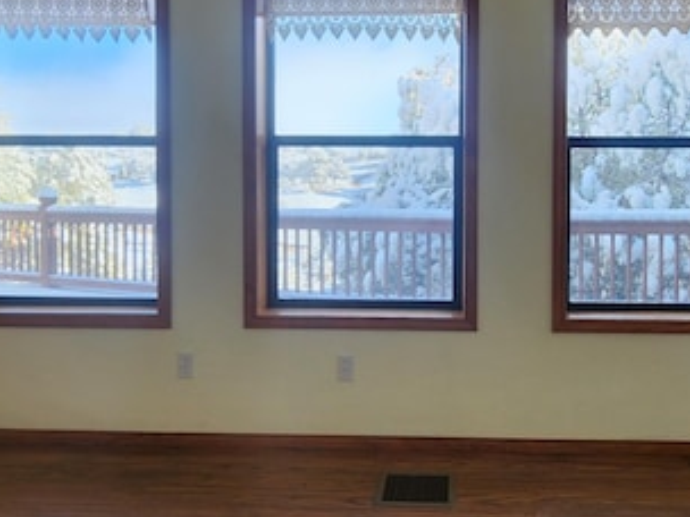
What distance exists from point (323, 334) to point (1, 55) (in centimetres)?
202

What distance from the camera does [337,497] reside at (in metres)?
2.57

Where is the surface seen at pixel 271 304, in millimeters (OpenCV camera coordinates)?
(-319, 200, 3069)

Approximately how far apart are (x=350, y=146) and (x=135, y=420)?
1.56 m

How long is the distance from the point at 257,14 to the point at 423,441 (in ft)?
6.59

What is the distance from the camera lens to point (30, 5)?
2.97 meters

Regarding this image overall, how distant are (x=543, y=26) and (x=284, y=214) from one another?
1.44 meters

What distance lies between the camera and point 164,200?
2.96 m

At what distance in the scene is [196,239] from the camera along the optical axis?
2.97m

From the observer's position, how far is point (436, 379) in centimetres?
287

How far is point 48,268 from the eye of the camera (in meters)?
3.30

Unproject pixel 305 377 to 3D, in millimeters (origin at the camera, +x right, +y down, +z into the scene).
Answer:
(-155, 514, 2968)

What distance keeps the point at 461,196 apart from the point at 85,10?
1.87 meters

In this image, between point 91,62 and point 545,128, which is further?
point 91,62

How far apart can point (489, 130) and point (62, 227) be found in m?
2.06

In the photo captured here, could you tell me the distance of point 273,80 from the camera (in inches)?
116

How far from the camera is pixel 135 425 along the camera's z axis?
3.13m

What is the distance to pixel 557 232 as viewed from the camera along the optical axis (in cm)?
267

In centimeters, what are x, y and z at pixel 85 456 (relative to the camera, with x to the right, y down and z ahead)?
(-110, 84, 308)
